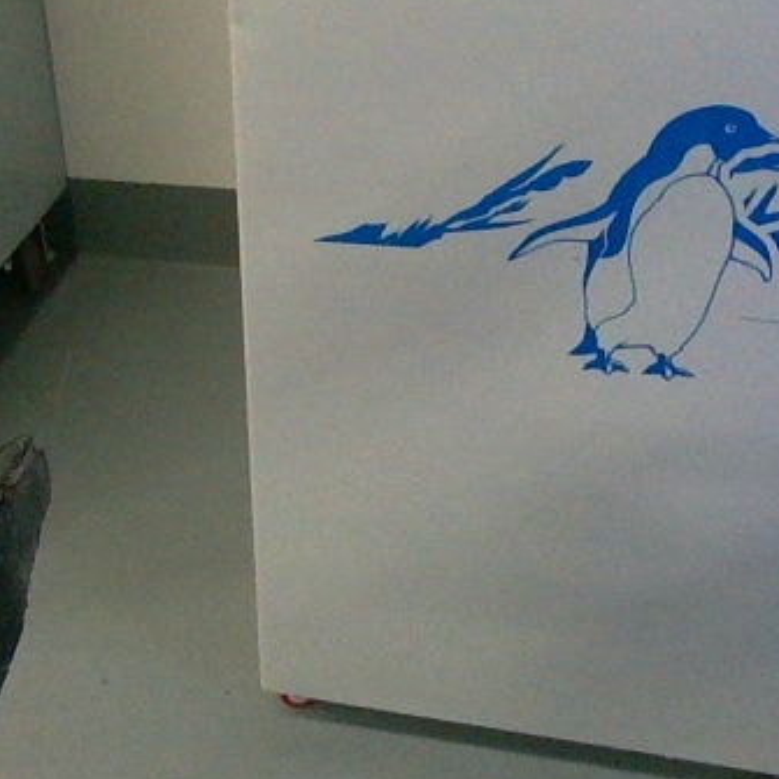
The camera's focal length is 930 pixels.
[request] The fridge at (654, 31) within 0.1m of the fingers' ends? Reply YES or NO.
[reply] NO
